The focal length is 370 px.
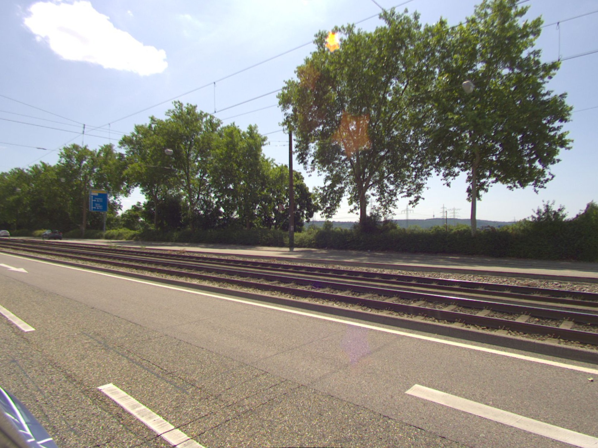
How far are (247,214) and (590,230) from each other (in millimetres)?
30012

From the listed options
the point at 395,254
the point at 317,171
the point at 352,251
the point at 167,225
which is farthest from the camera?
the point at 167,225

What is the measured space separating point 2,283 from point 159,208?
43.6m

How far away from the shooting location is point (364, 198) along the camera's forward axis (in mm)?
31105

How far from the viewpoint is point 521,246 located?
22.1 meters

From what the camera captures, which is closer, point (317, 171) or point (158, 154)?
point (317, 171)

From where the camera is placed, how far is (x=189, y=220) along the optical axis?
46.1 metres

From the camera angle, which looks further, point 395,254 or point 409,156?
point 409,156

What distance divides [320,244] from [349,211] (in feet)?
15.0

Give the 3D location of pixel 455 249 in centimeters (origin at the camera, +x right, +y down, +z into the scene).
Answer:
(1038, 168, 2450)

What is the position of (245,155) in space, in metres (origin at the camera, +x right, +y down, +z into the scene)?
(-5.44, -6.73, 38.03)

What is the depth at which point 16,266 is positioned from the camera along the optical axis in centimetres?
1599

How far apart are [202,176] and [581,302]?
163 feet

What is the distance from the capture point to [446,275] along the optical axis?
11969 millimetres

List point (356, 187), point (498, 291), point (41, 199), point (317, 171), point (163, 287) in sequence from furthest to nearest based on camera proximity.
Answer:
point (41, 199)
point (317, 171)
point (356, 187)
point (163, 287)
point (498, 291)

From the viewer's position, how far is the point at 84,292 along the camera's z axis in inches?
353

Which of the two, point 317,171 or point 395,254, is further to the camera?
point 317,171

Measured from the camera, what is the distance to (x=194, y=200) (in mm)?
51943

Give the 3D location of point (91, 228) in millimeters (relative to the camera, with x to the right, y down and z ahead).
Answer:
(-41947, 830, 76624)

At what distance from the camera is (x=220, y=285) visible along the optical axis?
1039 centimetres

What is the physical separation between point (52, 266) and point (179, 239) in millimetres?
30328

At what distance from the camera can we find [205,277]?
37.7ft

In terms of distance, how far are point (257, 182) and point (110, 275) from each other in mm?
31290
